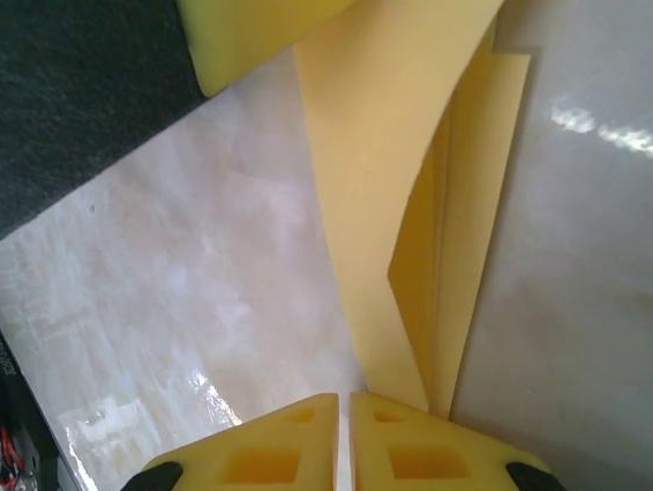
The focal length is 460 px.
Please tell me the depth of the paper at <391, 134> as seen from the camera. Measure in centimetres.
7.6 centimetres
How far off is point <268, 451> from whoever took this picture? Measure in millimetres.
70 millimetres
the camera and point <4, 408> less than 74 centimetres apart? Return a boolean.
true
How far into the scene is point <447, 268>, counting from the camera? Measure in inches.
3.0 inches
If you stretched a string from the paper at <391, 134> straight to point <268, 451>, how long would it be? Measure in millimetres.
54 millimetres
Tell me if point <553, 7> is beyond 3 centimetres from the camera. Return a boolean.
true
